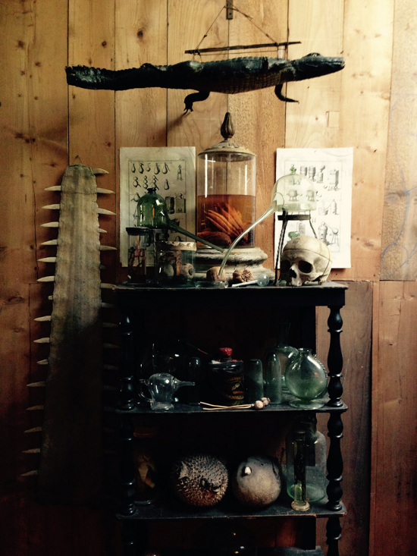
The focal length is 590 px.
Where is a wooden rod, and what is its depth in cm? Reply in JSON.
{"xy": [239, 48], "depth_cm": 194.8}
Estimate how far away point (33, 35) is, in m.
2.06
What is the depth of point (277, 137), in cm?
207.3
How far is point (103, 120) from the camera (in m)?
2.08
